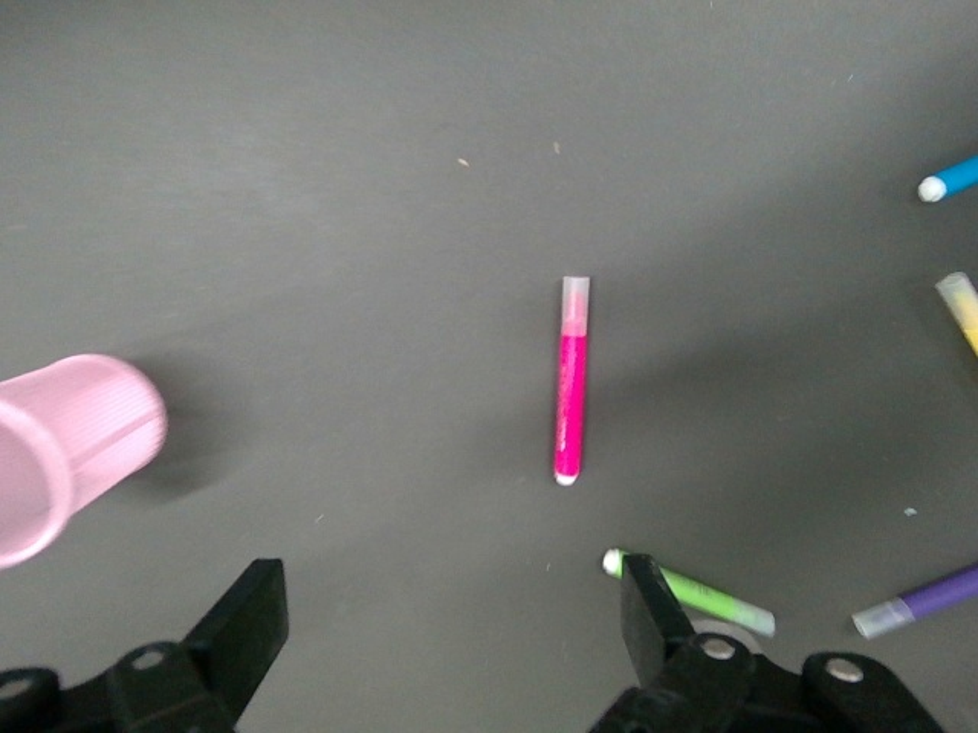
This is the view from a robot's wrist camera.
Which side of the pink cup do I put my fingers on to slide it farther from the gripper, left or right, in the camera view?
right

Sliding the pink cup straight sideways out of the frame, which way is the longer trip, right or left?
right

